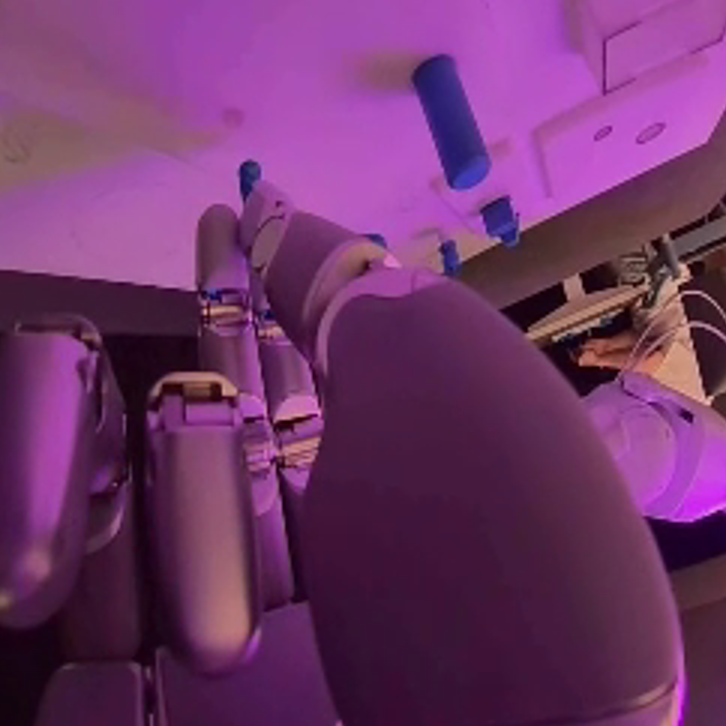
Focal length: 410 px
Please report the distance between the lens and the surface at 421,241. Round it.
The camera is 31 centimeters from the surface at 421,241.
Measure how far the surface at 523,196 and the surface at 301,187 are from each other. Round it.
Approximately 17 centimeters.
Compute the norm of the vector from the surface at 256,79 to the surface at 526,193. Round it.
My estimate is 22 centimeters.
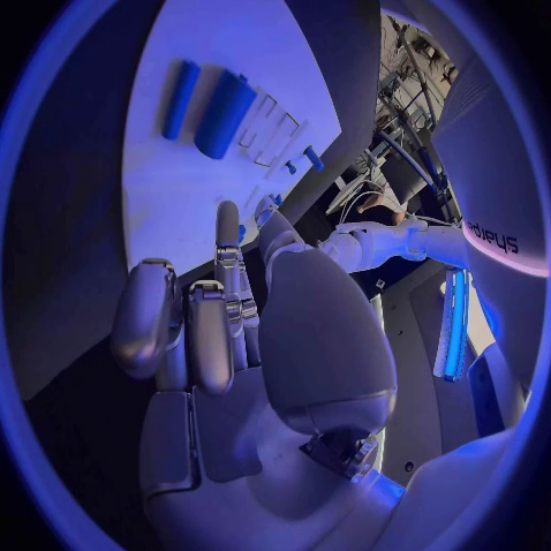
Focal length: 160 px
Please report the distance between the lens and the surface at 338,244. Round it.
The camera is 37 centimeters from the surface at 338,244.
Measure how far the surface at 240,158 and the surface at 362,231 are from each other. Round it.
Approximately 34 centimeters.
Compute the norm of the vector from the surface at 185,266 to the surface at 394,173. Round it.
My estimate is 160 centimeters.
